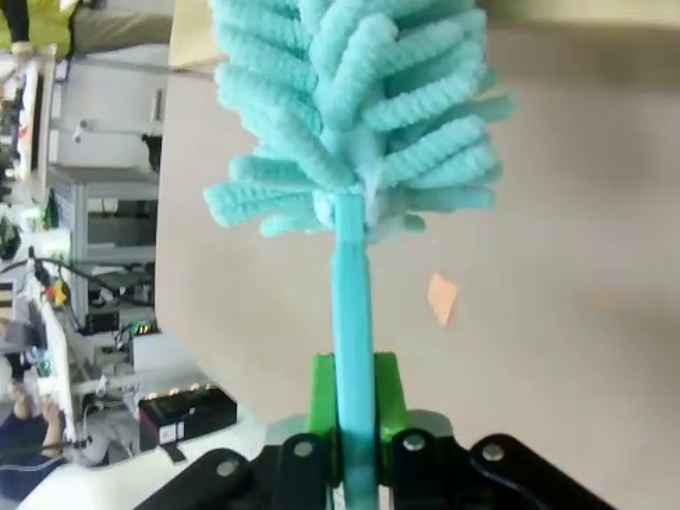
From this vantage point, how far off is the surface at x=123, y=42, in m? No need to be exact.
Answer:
1.97 m.
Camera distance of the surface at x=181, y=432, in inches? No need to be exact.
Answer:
75 in.
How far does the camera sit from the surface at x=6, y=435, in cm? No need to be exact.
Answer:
194 cm.
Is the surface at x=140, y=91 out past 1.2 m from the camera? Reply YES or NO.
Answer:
YES.
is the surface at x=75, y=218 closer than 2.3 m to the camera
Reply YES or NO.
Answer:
YES.
